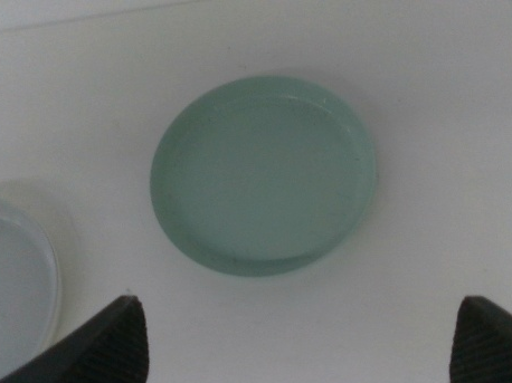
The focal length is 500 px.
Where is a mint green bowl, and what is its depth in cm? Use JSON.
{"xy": [263, 178], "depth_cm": 42.7}
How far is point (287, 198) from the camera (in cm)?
41.5
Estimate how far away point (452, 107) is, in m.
0.44
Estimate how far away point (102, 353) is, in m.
0.09
